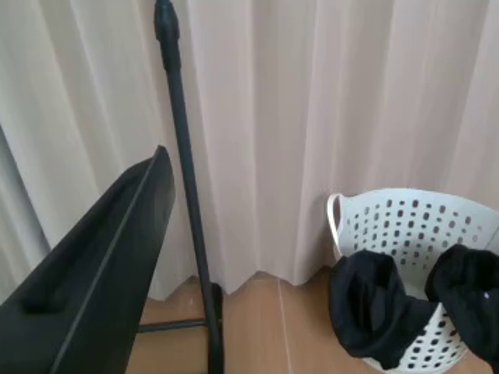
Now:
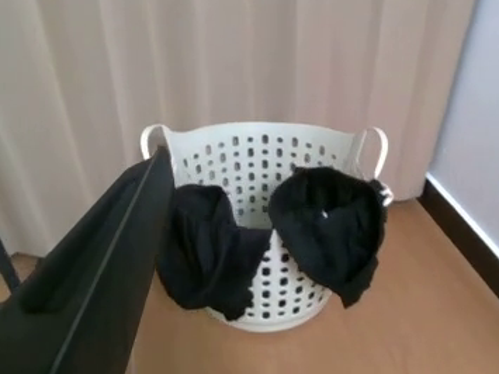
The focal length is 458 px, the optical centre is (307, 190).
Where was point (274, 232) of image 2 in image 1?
[440, 305]
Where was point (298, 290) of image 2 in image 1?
[444, 349]
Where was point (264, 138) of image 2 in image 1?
[415, 203]
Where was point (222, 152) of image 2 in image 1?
[377, 212]
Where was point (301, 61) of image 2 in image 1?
[460, 144]
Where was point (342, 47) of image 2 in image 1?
[498, 133]
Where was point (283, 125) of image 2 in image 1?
[433, 194]
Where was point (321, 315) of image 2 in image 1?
[455, 369]
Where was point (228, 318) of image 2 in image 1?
[384, 367]
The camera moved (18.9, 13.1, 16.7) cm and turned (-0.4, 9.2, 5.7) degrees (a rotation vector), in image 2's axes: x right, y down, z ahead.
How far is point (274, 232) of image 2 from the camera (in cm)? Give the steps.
Same point in image 1: (440, 305)
Lens distortion: small
Without the rotation = (440, 305) rotated by (0.4, -9.2, -5.7) degrees = (373, 288)
Disparity in x = 373 - 274 = 99 px
Pixels from centre = 373 - 307 = 66 px
Depth = (focal length * move right - pixels from centre * move ahead) / disparity = (458 * 18.9 - 66 * 16.7) / 99 = (8656.2 - 1102.2) / 99 = 7554 / 99 = 76.3 cm
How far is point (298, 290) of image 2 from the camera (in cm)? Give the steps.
Same point in image 1: (444, 349)
Lens distortion: small
Without the rotation = (444, 349) rotated by (0.4, -9.2, -5.7) degrees = (381, 329)
Disparity in x = 381 - 298 = 83 px
Pixels from centre = 381 - 307 = 74 px
Depth = (focal length * move right - pixels from centre * move ahead) / disparity = (458 * 18.9 - 74 * 16.7) / 83 = (8656.2 - 1235.8) / 83 = 7420.4 / 83 = 89.4 cm
